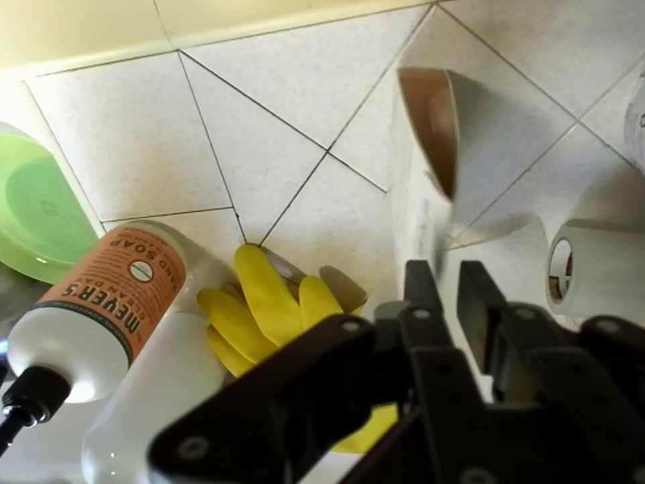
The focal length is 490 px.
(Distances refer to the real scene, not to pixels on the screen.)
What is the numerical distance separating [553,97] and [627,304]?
0.131m

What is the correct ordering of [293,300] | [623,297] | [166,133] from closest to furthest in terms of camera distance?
[623,297]
[166,133]
[293,300]

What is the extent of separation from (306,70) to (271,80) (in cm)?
2.3

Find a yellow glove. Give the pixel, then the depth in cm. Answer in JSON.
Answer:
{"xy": [267, 288], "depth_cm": 35.5}

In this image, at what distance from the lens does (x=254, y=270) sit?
0.359m

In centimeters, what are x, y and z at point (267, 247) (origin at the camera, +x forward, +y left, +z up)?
(37.0, 4.1, -0.4)

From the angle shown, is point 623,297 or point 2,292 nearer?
point 623,297

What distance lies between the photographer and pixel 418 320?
0.123 meters

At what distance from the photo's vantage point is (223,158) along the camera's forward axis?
0.335 metres

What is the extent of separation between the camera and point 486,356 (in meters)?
0.135

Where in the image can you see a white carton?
(419,214)

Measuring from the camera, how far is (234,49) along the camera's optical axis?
0.965 feet

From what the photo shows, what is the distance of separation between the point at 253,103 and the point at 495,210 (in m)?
0.171

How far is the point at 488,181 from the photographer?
1.026 feet

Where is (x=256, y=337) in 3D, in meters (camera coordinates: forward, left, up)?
(0.368, 0.049, -0.071)

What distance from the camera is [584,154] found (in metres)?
0.293

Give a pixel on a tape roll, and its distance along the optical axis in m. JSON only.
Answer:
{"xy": [614, 272], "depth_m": 0.283}

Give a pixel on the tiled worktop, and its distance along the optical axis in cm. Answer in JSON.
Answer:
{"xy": [289, 61], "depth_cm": 29.3}

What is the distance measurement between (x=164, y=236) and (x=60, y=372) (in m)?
0.118

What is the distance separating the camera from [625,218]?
12.23 inches

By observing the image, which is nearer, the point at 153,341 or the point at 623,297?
the point at 623,297
